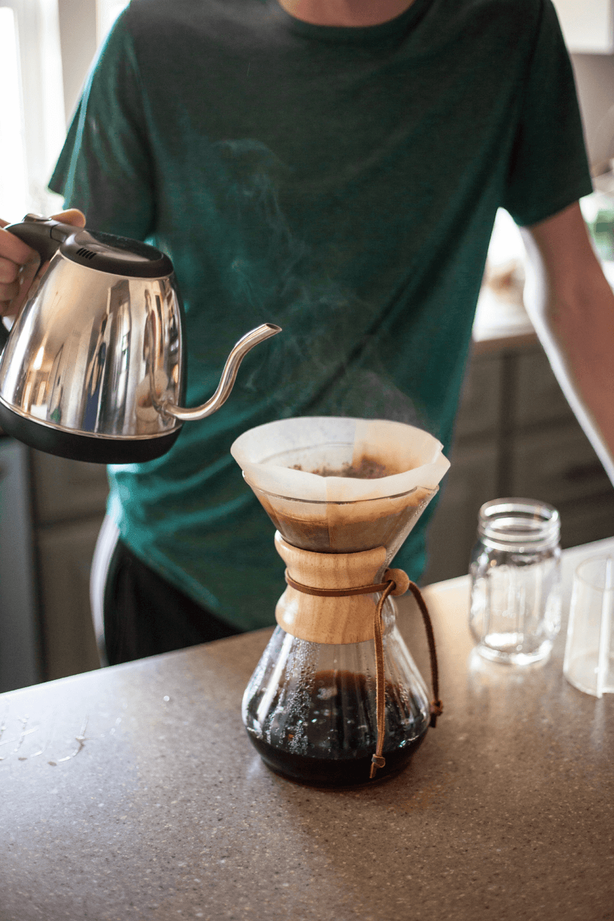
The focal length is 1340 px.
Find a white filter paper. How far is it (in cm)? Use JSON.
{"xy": [337, 453], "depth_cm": 94.8}
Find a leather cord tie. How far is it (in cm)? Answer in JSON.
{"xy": [387, 588], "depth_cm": 89.2}
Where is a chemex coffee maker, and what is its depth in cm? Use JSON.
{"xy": [339, 597], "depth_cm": 88.6}
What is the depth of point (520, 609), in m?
1.099
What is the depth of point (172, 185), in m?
1.170
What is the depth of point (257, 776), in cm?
91.6
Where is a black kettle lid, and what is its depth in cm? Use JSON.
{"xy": [115, 255], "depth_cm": 91.7}
